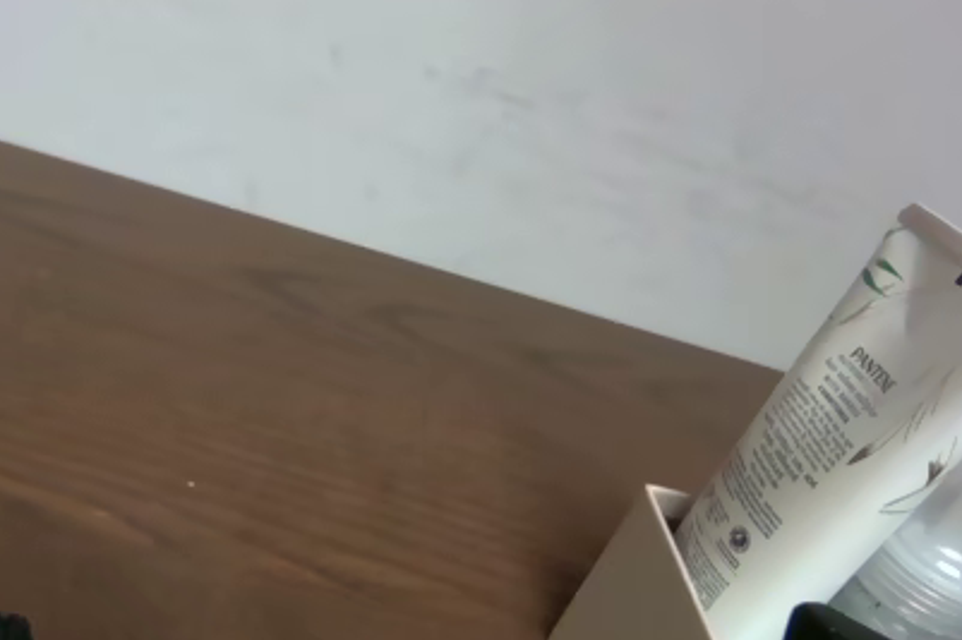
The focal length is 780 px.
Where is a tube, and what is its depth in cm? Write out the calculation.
Location: (946, 331)
Edge pixels: (786, 378), (917, 501)
Size in pixels = sqrt((917 - 786)^2 + (501 - 378)^2) = 180 px
Physical size ≈ 5.1 cm
Depth = focal length * physical size / size in pixels = 780 * 5.1 / 180 = 22.1 cm
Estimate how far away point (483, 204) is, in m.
0.61
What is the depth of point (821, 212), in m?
0.60
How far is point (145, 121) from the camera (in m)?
0.58
